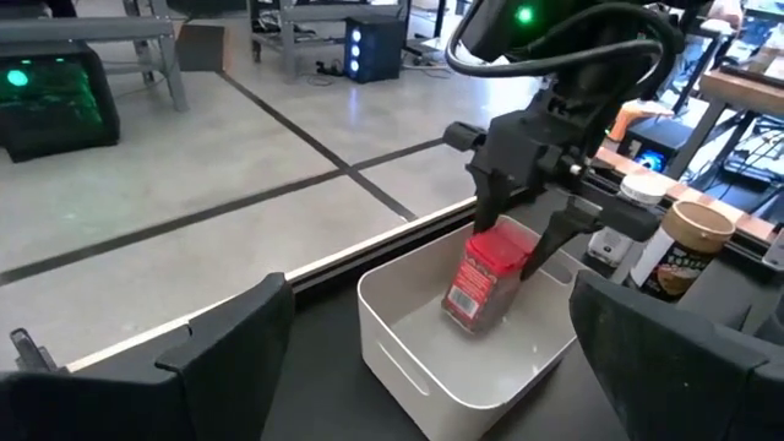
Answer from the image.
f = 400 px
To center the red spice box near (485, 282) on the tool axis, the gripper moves 6.5 cm to the right and 10.5 cm down.
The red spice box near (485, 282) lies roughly 23.6 cm from the fingertips.
